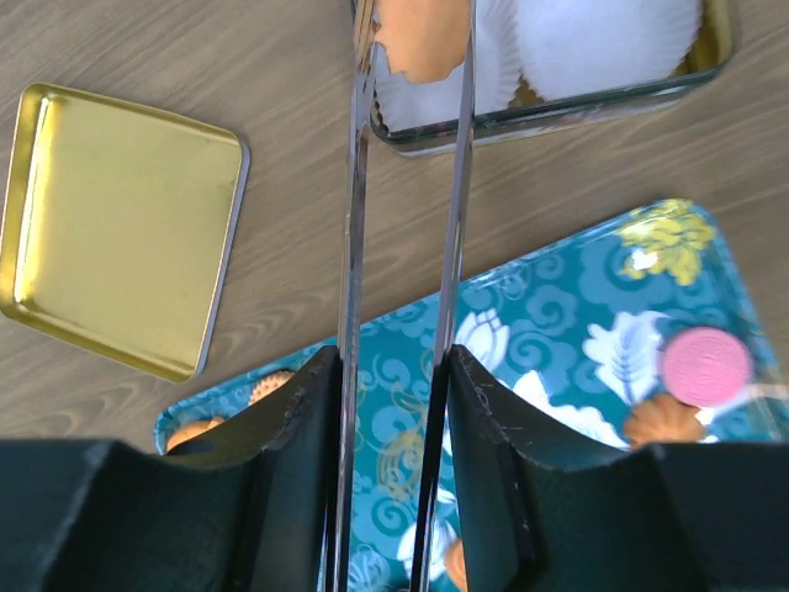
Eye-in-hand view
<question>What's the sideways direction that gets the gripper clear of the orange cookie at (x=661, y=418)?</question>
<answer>left</answer>
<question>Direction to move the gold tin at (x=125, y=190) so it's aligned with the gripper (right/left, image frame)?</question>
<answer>right</answer>
